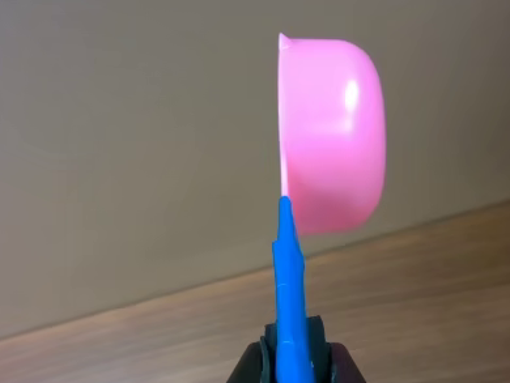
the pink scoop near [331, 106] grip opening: 34 mm
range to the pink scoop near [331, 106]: 130 mm
